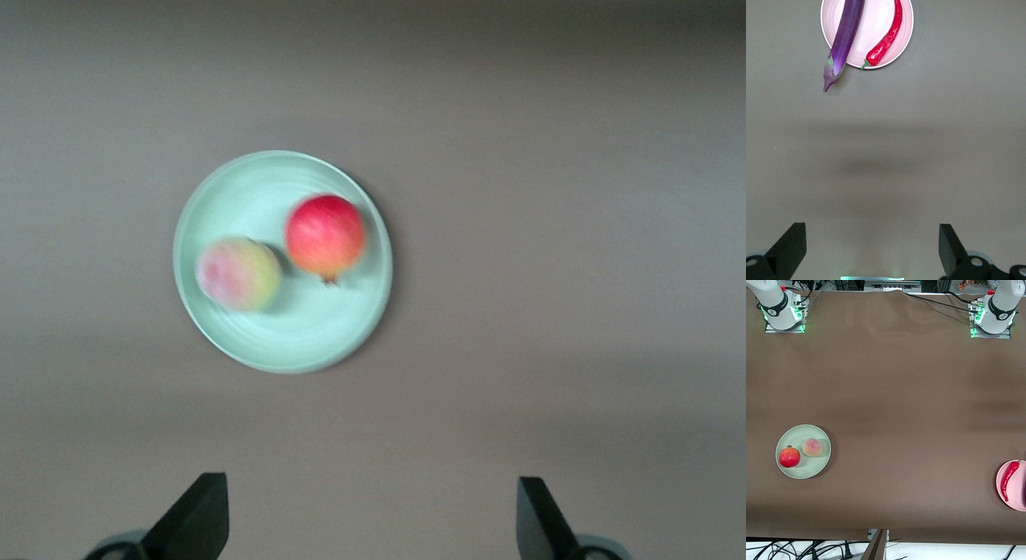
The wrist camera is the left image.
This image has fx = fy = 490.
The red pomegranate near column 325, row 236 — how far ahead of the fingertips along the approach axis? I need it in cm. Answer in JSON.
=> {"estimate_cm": 30.5}
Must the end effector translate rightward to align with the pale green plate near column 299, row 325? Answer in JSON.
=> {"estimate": false}
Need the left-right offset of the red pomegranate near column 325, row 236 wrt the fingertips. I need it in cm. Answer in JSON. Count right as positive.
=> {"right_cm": -6.5}
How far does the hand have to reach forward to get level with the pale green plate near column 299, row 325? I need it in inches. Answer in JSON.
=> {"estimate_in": 14.7}
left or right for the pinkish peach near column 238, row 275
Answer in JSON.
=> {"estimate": "left"}
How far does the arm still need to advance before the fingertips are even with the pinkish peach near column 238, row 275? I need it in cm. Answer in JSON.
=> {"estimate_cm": 32.7}
